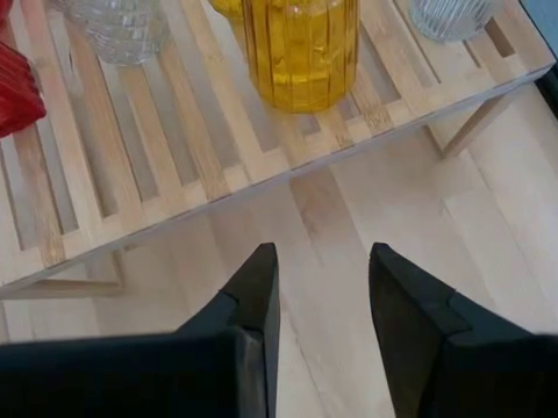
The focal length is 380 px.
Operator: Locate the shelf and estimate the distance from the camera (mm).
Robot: column 209, row 152, 241 mm
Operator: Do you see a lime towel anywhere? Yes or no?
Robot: no
